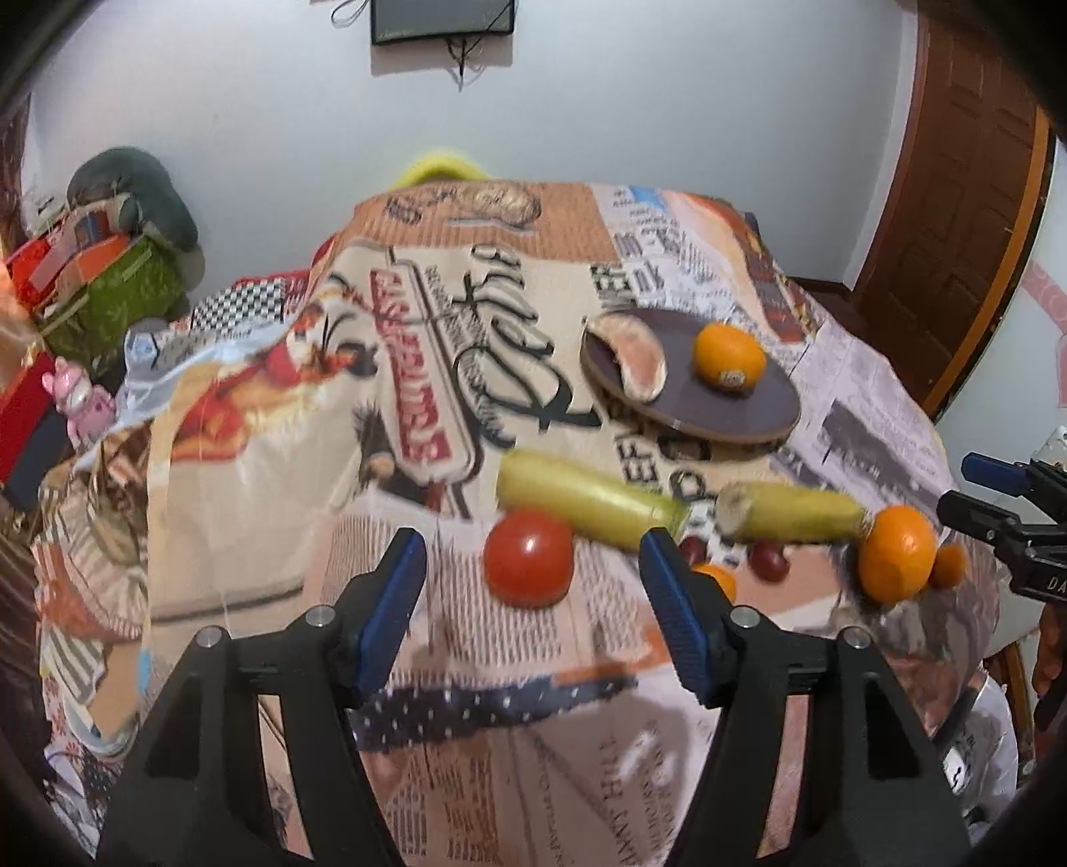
Suppose the red tomato near 527,555 were placed in the peeled pink pomelo segment's spot. Would it appear smaller in the camera image than it does now?
=> Yes
In image coordinates where x increases rightward, what sign, positive or negative, does the horizontal displacement from the whole orange near 727,356 to the red tomato near 527,555 have?
=> Negative
If you set aside whichever of the peeled pink pomelo segment and the red tomato near 527,555 is farther from the camera, is the red tomato near 527,555 what remains?
=> Yes
Discarding the one that sits higher in the picture, which of the whole orange near 727,356 or the red tomato near 527,555 is kept?
=> The red tomato
